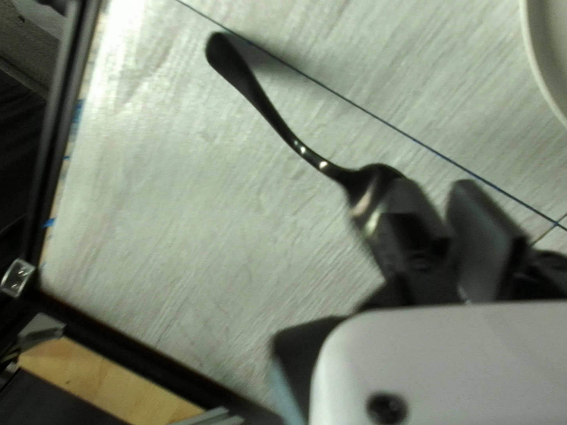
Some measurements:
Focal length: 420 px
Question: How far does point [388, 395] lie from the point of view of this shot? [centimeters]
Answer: The camera sees point [388, 395] at a depth of 7.2 cm.

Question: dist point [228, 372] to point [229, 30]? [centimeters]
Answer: Measured point to point, point [228, 372] and point [229, 30] are 31.0 cm apart.

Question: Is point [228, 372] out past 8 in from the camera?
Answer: Yes.

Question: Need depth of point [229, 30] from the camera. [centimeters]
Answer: Point [229, 30] lies at roughly 24.7 cm from the camera.

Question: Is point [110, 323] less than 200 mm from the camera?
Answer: No.

